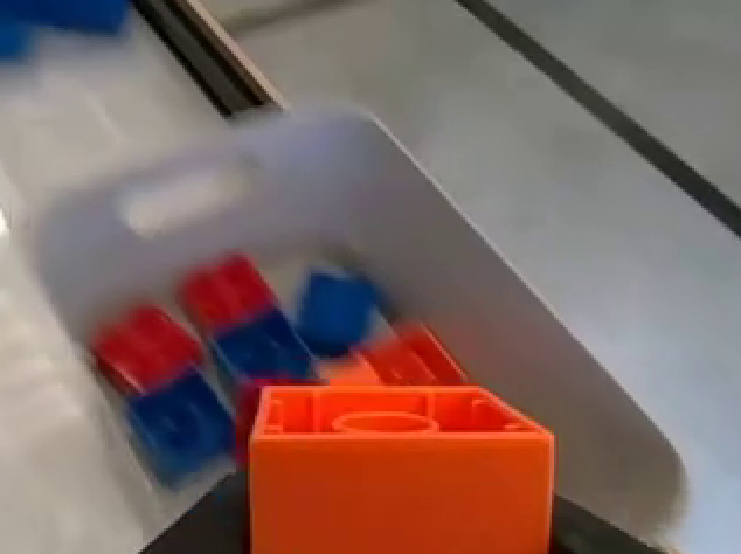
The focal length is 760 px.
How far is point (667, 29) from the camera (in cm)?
188.7
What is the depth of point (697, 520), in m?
1.21
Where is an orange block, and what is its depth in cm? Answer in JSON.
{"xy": [398, 494], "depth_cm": 8.2}
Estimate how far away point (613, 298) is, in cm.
143.2
